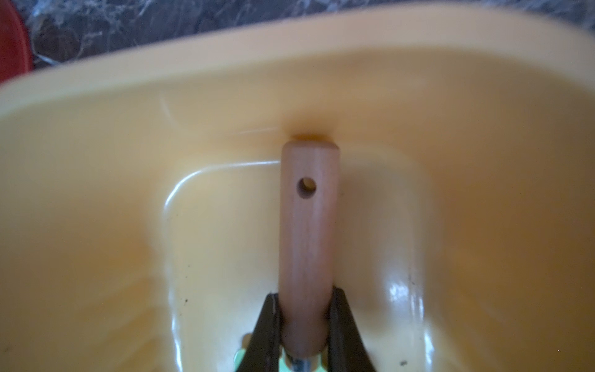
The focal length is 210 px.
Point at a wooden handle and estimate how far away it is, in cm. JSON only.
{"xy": [308, 158], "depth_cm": 7.3}
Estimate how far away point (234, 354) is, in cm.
11.5
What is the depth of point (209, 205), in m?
0.11
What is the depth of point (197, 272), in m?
0.12
